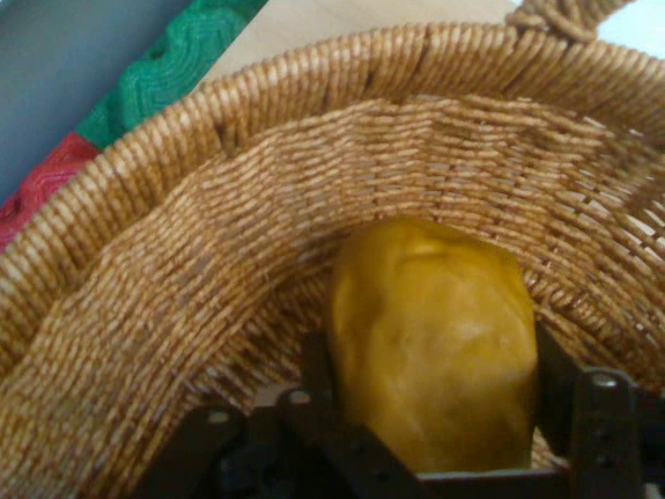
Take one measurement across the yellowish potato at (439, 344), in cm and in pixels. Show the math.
Real size ≈ 4.7 cm
Endpoints: (329, 344), (536, 344)
Apparent size = 536 − 329 = 207 px
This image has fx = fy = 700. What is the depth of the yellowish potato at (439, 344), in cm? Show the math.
Distance = focal length × real size ÷ apparent size = 700 × 4.7 ÷ 207 = 15.9 cm
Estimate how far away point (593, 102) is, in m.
0.199
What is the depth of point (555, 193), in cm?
22.3
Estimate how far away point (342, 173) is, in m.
0.214
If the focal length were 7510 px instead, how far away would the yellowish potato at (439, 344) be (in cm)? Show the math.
Distance = focal length × real size ÷ apparent size = 7510 × 4.7 ÷ 207 = 170.5 cm
